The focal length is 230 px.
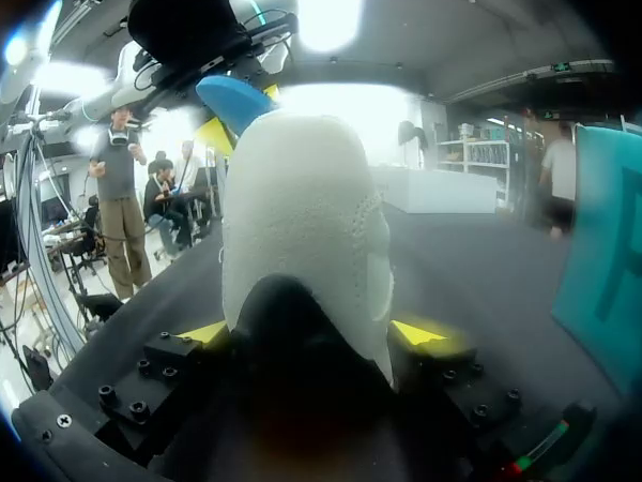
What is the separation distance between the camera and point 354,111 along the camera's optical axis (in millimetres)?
4283

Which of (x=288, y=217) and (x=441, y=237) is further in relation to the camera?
(x=441, y=237)

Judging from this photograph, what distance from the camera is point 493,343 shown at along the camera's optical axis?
4.07 inches

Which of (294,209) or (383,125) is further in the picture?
(383,125)

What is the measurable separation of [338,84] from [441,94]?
96.59 inches

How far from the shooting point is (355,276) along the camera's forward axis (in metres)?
0.074

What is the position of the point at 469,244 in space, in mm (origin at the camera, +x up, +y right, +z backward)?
(-4, 212, -274)

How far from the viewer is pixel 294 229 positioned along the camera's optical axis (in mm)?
71

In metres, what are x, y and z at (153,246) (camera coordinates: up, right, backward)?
(-0.071, -2.304, -2.499)

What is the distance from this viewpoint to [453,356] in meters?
0.062

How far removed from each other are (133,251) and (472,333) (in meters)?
2.037

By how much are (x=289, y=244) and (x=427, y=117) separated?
5719mm

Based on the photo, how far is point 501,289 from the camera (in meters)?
0.159

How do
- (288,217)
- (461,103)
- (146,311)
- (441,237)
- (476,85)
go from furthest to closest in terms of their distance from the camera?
1. (461,103)
2. (476,85)
3. (441,237)
4. (146,311)
5. (288,217)

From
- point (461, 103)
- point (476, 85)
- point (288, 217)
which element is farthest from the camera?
point (461, 103)

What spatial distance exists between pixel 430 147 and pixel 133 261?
5.651m

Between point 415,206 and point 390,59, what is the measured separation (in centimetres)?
487.9

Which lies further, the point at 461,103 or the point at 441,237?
the point at 461,103

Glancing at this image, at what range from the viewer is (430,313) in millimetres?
146

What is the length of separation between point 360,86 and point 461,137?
7.945 ft

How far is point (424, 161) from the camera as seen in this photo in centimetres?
458.1

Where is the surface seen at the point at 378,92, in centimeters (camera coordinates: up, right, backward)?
(331.9, 130.5, -416.4)

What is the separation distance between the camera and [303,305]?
70mm
